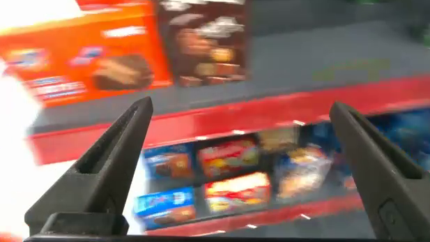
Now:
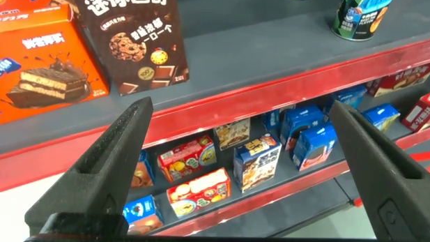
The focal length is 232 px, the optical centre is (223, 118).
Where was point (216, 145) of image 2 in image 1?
[259, 148]
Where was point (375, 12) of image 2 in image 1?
out of view
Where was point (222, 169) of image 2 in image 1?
[263, 173]
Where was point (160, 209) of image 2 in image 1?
[197, 201]
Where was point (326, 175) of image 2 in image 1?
hidden
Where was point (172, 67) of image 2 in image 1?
[231, 66]
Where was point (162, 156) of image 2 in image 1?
[202, 151]
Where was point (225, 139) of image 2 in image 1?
[270, 144]
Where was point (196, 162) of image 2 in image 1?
[237, 162]
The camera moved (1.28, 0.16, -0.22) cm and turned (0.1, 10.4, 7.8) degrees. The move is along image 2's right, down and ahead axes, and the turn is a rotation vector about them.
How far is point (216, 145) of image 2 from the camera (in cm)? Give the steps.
Match in image 1: (259, 148)
Lens distortion: small
With the camera's turn undone = (259, 148) rotated by (-0.1, -10.4, -7.8) degrees = (220, 146)
Disparity in x = 220 - 216 = 4 px, too small to triangulate
Depth ≈ 67.2 cm
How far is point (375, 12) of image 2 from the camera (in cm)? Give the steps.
Match in image 1: out of view, so can't triangulate
Depth ≈ 32.9 cm
